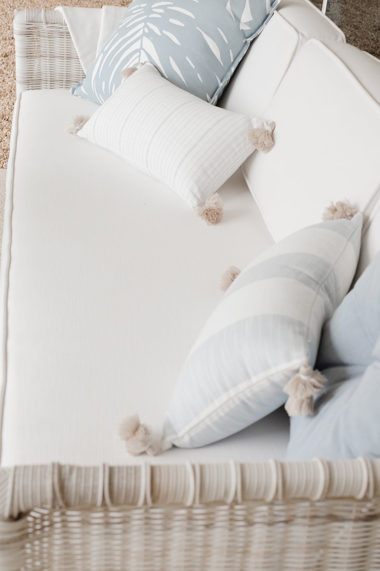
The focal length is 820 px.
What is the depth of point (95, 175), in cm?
200.2
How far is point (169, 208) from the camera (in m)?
1.914
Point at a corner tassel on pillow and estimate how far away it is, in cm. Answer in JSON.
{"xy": [303, 391], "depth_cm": 130.5}
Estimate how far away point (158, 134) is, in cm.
193.9
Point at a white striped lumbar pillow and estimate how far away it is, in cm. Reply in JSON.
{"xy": [265, 337], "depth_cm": 134.2}
